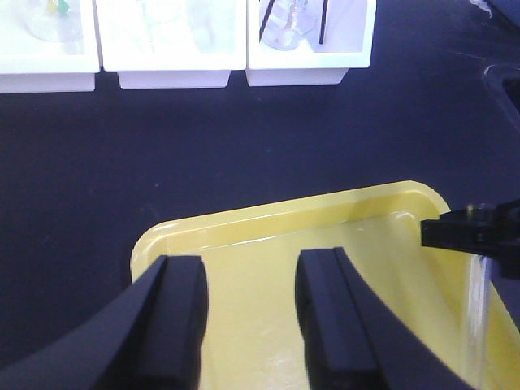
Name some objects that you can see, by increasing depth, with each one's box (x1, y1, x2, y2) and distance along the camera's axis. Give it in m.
1. yellow tray: [131, 181, 520, 390]; 0.362 m
2. white plastic bin: [0, 0, 99, 93]; 0.406 m
3. white plastic bin: [246, 0, 376, 86]; 0.519 m
4. white plastic bin: [97, 0, 246, 89]; 0.528 m
5. clear plastic bottle: [262, 0, 316, 50]; 0.538 m

